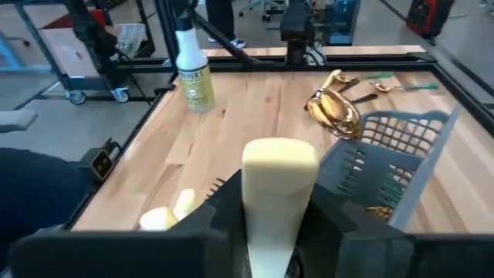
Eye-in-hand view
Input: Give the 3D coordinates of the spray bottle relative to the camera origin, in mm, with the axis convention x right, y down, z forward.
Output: [-110, -136, 544]
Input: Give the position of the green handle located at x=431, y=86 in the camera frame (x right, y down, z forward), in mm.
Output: [464, -126, 621]
